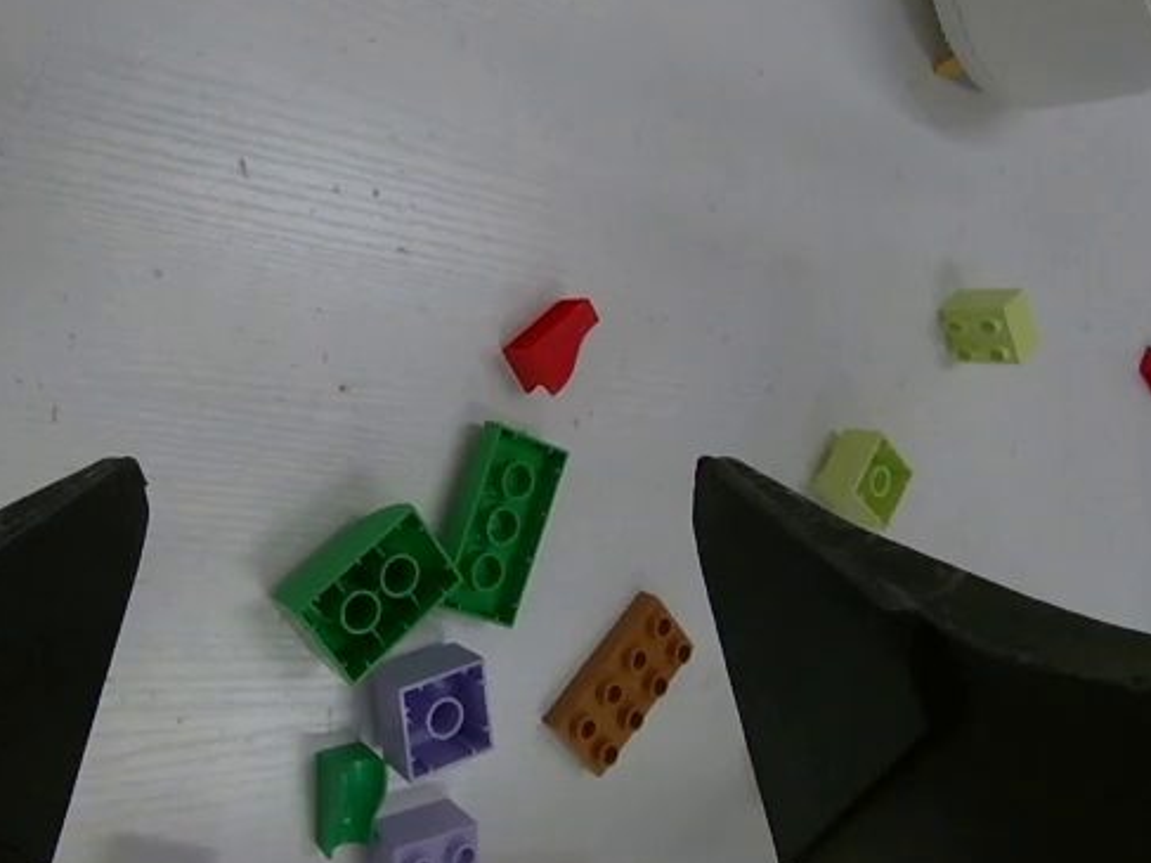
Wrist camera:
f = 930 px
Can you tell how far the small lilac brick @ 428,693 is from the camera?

29.0 centimetres

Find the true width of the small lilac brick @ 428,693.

3.5 centimetres

